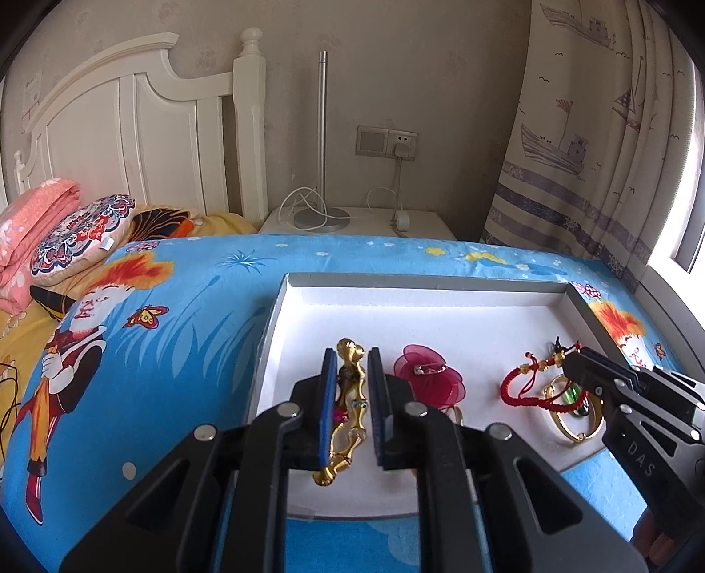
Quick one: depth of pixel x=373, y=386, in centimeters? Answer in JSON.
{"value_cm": 9.8}
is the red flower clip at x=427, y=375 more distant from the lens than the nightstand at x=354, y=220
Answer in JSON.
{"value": false}
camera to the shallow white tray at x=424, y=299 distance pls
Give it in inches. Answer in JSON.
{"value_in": 9.1}
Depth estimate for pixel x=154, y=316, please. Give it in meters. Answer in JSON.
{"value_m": 0.201}
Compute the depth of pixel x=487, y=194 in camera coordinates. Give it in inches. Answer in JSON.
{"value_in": 31.7}
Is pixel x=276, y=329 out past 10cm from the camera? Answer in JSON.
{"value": true}
